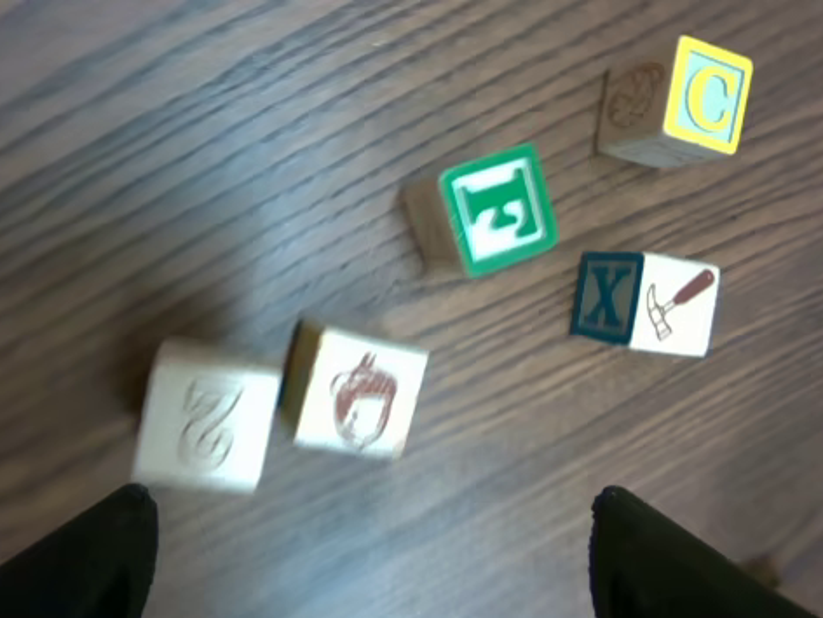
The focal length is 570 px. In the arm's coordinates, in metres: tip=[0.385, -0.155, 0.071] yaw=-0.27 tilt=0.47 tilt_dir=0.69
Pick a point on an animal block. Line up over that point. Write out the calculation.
Animal block: pixel (675, 93)
Spot straight below the gripper: (306, 432)
Gap right in the picture ~ 0.110 m
Gap up in the picture ~ 0.095 m
Picture right, in the arm's axes = (cos(yaw), sin(yaw)) = (cos(-0.27), sin(-0.27)) = (0.964, -0.267)
Picture up, in the arm's axes = (-sin(yaw), cos(yaw)) = (0.267, 0.964)
Move = gap right * picture right + gap up * picture up = 0.110 * (0.964, -0.267) + 0.095 * (0.267, 0.964) = (0.131, 0.062) m
Goal = tip + move = (0.385, -0.155) + (0.131, 0.062) = (0.516, -0.093) m
Distance to move = sqrt(0.131**2 + 0.062**2) = 0.145 m
Lined up to begin with (within 0.02 m)? 0.145 >= 0.02, so no
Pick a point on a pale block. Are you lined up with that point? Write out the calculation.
Pale block: pixel (211, 390)
Spot straight below the gripper: (306, 432)
Gap right in the picture ~ -0.023 m
Gap up in the picture ~ 0.012 m
Picture right, in the arm's axes = (cos(yaw), sin(yaw)) = (cos(-0.27), sin(-0.27)) = (0.964, -0.267)
Picture up, in the arm's axes = (-sin(yaw), cos(yaw)) = (0.267, 0.964)
Move = gap right * picture right + gap up * picture up = -0.023 * (0.964, -0.267) + 0.012 * (0.267, 0.964) = (-0.019, 0.018) m
Goal = tip + move = (0.385, -0.155) + (-0.019, 0.018) = (0.366, -0.137) m
Distance to move = sqrt((-0.019)**2 + 0.018**2) = 0.026 m
Lined up (within 0.02 m)? 0.026 >= 0.02, so no
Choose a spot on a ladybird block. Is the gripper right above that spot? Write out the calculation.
Ladybird block: pixel (354, 374)
Spot straight below the gripper: (306, 432)
Gap right in the picture ~ 0.012 m
Gap up in the picture ~ 0.015 m
Picture right, in the arm's axes = (cos(yaw), sin(yaw)) = (cos(-0.27), sin(-0.27)) = (0.964, -0.267)
Picture up, in the arm's axes = (-sin(yaw), cos(yaw)) = (0.267, 0.964)
Move = gap right * picture right + gap up * picture up = 0.012 * (0.964, -0.267) + 0.015 * (0.267, 0.964) = (0.016, 0.011) m
Goal = tip + move = (0.385, -0.155) + (0.016, 0.011) = (0.401, -0.144) m
Distance to move = sqrt(0.016**2 + 0.011**2) = 0.019 m
Lined up (within 0.02 m)? 0.019 < 0.02, so yes
